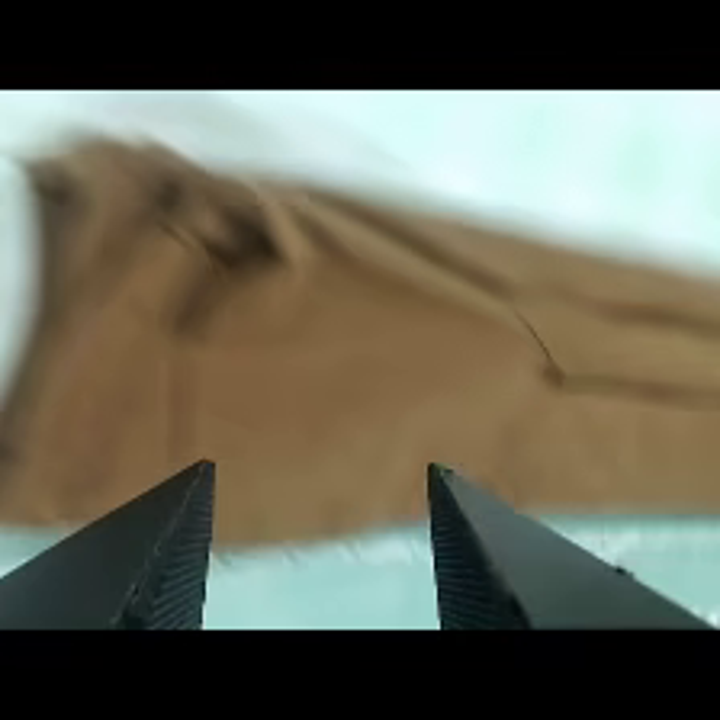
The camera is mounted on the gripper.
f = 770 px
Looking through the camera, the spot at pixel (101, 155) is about 0.302 meters away.
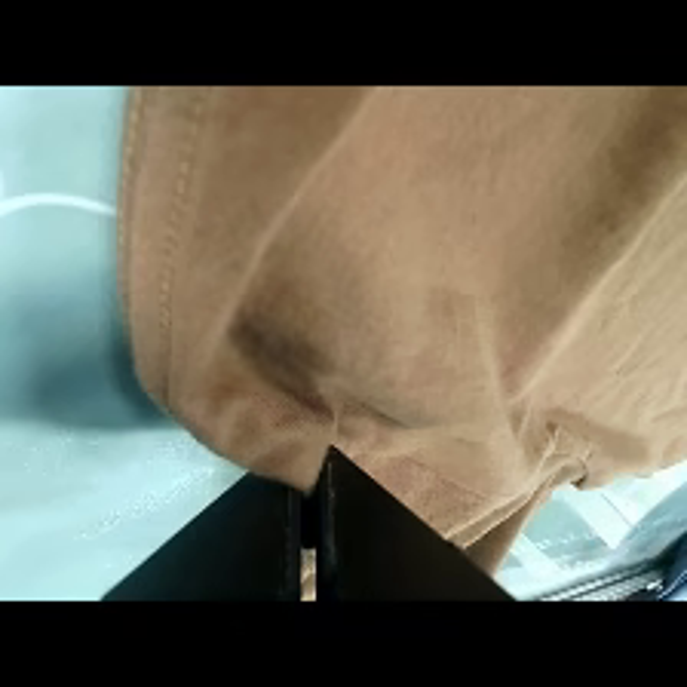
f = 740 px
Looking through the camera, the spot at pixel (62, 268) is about 0.104 meters away.
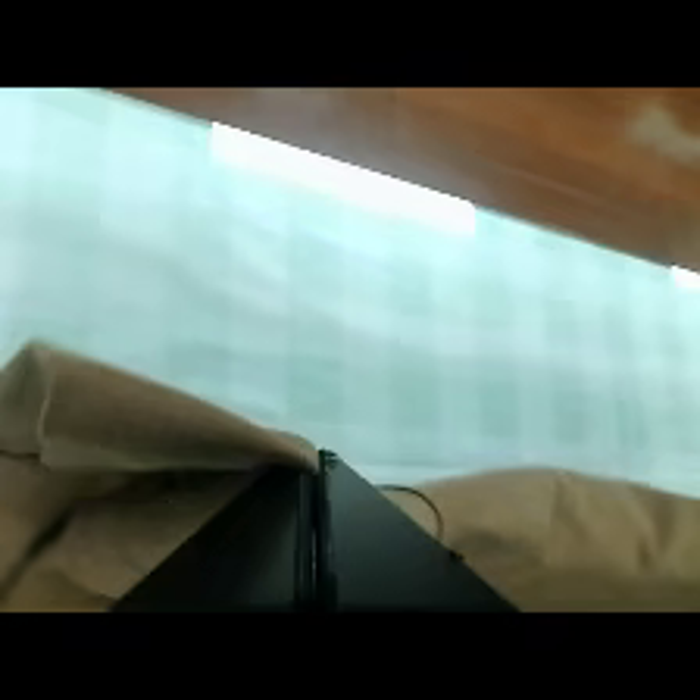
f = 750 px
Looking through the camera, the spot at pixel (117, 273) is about 0.390 meters away.
